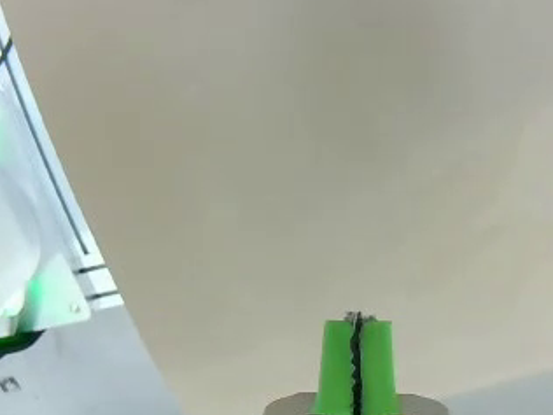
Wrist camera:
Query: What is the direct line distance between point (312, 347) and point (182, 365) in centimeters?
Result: approx. 9.7 centimetres
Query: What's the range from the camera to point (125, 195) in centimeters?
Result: approx. 40.2 centimetres
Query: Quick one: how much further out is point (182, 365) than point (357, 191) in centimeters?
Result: approx. 6.7 centimetres
